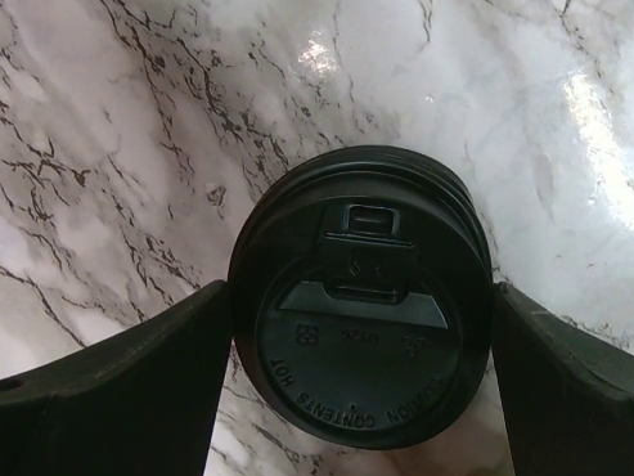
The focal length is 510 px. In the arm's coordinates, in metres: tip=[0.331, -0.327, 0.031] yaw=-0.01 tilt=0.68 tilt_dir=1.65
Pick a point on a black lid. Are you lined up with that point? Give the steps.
Black lid: at (362, 268)
Spot straight below the gripper: (362, 296)
Offset right in the picture ≈ 0.002 m
Offset up in the picture ≈ 0.012 m
Picture right, in the arm's axes = (cos(yaw), sin(yaw)) = (cos(-0.01), sin(-0.01)) = (1.000, -0.010)
Picture up, in the arm's axes = (-sin(yaw), cos(yaw)) = (0.010, 1.000)
Move = offset right * picture right + offset up * picture up = 0.002 * (1.000, -0.010) + 0.012 * (0.010, 1.000) = (0.002, 0.012) m
Goal = tip + move = (0.331, -0.327) + (0.002, 0.012) = (0.333, -0.315) m
Length of the move = sqrt(0.002^2 + 0.012^2) = 0.012 m
Lined up (within 0.02 m)? 0.012 < 0.02, so yes
